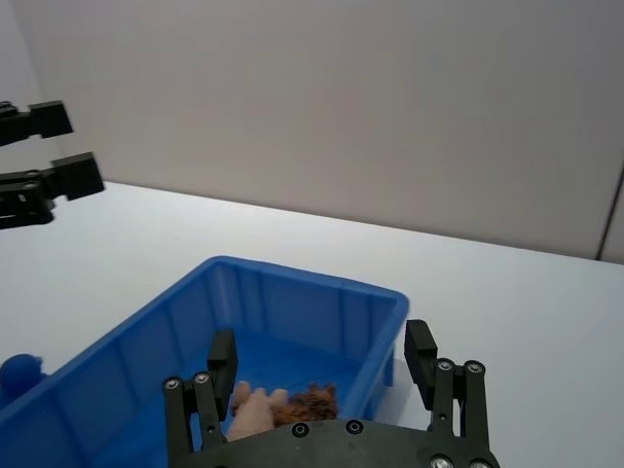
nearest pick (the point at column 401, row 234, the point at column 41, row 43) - the point at column 401, row 234
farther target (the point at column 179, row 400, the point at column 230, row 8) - the point at column 230, row 8
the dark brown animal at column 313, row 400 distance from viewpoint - 262 millimetres
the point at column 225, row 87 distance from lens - 581 millimetres
